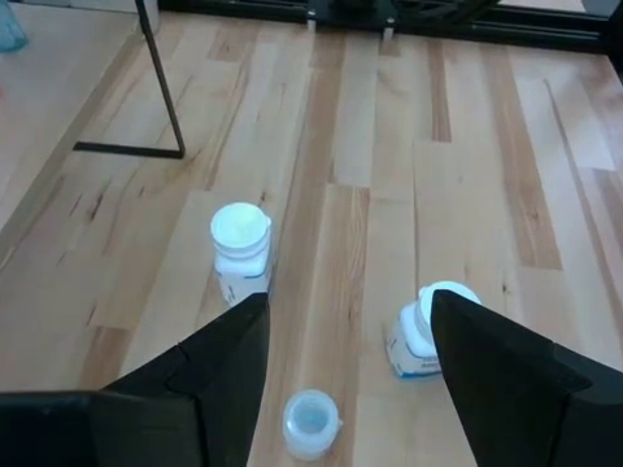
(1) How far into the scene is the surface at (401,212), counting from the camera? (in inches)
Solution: 16.0 in
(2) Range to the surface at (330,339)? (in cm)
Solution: 32.9 cm
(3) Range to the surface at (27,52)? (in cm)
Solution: 28.5 cm
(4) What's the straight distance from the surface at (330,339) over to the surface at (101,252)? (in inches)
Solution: 8.4 in
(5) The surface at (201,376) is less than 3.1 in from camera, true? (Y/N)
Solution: Y
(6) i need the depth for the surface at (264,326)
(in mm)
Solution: 94 mm
